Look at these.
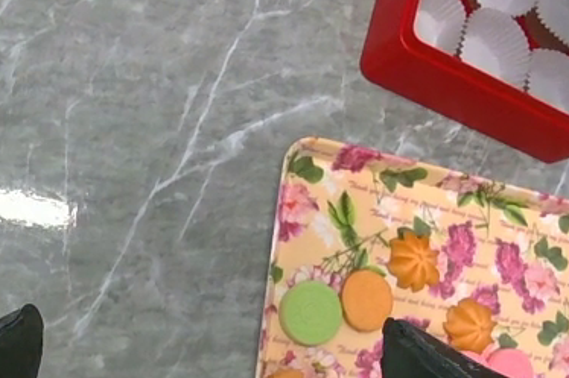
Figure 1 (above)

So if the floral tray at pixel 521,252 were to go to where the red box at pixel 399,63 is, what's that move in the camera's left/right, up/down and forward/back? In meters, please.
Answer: 0.115 meters to the left, 0.131 meters up, 0.061 meters back.
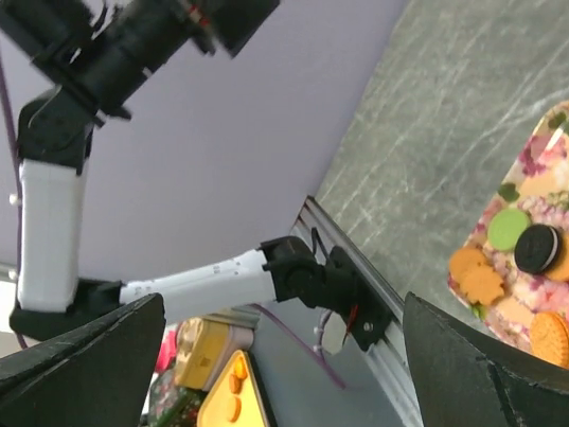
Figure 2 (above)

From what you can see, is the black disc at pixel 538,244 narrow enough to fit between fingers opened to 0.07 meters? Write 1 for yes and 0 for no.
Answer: 1
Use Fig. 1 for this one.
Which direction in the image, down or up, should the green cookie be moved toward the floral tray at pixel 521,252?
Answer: Up.
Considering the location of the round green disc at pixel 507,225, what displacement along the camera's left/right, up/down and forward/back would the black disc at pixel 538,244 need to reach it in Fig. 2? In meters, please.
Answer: 0.003 meters to the left, 0.020 meters up, 0.047 meters forward.
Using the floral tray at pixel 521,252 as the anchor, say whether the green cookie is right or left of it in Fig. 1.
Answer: Left.
